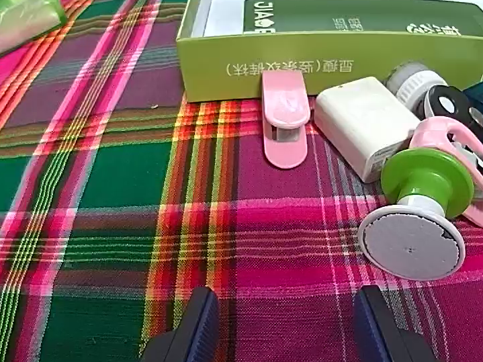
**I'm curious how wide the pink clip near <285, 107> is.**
1.7 centimeters.

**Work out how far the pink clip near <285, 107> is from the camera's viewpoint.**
15.7 centimeters.

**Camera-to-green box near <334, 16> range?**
25.7 centimeters.

